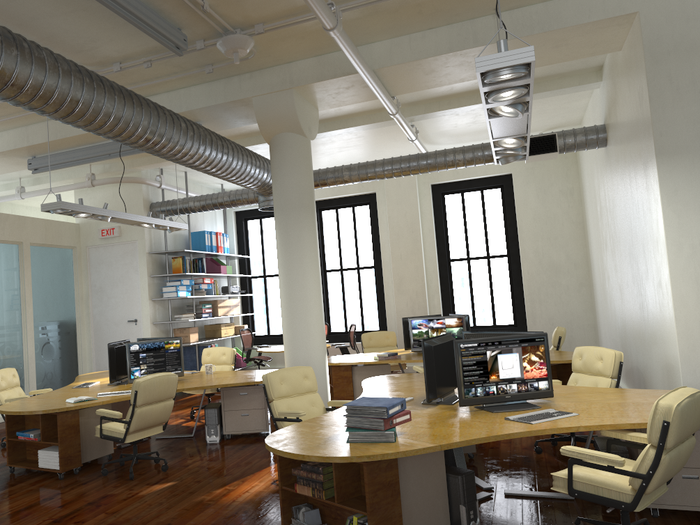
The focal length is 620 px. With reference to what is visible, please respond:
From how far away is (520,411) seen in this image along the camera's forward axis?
4.93m

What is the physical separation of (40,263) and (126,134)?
625 cm

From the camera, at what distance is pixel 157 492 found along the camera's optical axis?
5.45m

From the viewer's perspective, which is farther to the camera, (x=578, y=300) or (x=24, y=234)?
(x=578, y=300)

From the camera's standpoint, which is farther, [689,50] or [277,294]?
[277,294]

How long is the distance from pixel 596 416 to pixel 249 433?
4509 mm

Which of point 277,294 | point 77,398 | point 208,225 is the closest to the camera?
point 77,398

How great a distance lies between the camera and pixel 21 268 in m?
10.0

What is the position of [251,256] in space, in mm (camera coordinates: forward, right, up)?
(20304, -3238, 197)

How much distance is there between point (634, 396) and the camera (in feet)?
17.8

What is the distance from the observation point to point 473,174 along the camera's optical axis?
44.3 feet

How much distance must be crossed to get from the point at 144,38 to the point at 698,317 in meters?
5.79

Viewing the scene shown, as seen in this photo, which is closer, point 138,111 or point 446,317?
point 138,111

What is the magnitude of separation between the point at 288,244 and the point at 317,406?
2129 millimetres

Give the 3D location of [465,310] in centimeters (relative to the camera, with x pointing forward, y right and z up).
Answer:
(2081, 359, -155)

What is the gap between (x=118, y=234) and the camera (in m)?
11.3

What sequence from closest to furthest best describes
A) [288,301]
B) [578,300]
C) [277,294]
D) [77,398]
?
1. [77,398]
2. [288,301]
3. [578,300]
4. [277,294]

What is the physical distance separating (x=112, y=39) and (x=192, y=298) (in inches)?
270

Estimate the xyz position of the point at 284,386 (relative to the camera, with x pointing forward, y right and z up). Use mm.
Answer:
(5947, -629, -1192)

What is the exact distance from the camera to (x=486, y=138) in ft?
40.2

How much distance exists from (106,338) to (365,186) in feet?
21.3

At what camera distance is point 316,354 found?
24.2 ft

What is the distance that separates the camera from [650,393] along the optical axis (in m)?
5.53
